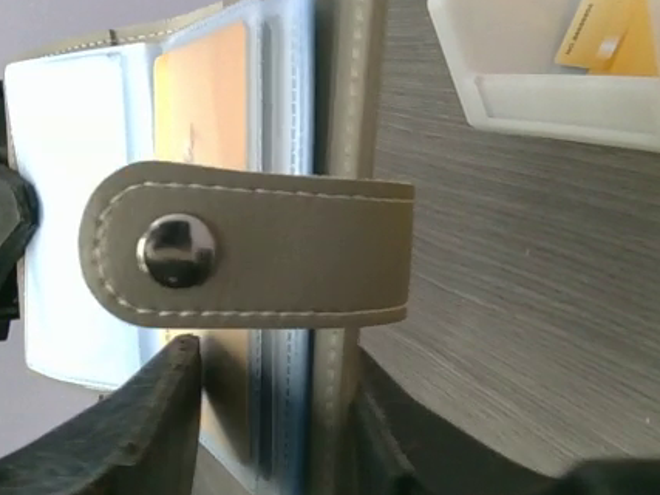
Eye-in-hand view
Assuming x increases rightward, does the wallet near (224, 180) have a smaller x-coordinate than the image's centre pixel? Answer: yes
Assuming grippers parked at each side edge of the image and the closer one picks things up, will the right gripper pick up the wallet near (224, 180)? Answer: no
